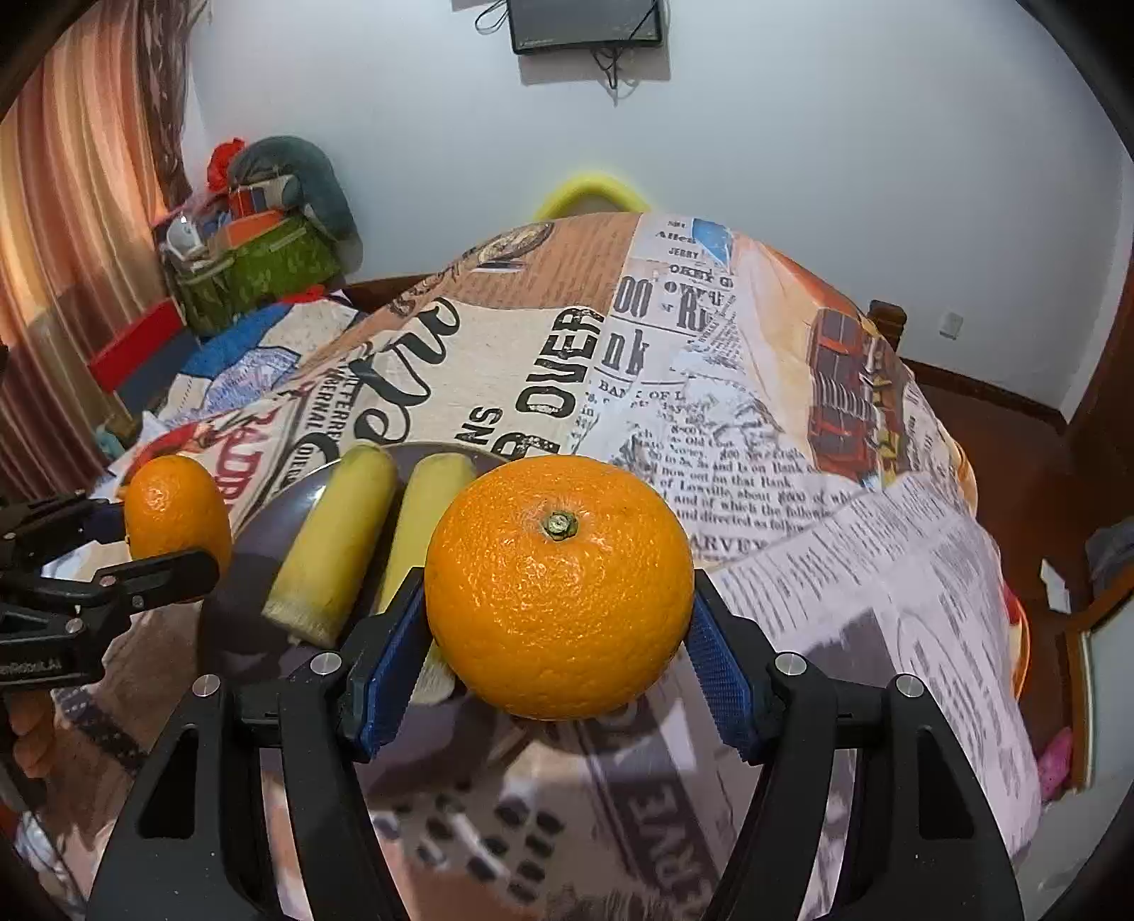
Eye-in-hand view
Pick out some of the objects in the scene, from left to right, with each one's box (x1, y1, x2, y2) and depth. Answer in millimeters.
- green bag: [177, 215, 342, 337], 1203 mm
- dark gray plate: [198, 442, 503, 684], 160 mm
- red box: [229, 186, 256, 219], 1015 mm
- yellow corn cob: [263, 442, 398, 647], 154 mm
- yellow corn cob: [376, 453, 476, 704], 196 mm
- yellow curved tube: [534, 171, 651, 221], 1125 mm

